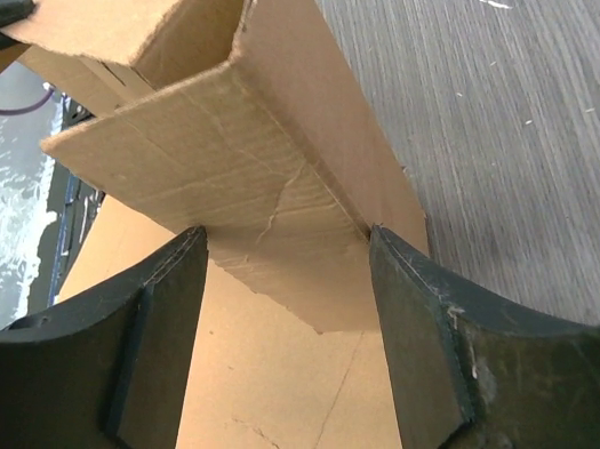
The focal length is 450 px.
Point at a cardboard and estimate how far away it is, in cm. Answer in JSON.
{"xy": [253, 141], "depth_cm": 10.7}
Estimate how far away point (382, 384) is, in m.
0.233
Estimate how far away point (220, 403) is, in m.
0.285
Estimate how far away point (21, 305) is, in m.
0.472
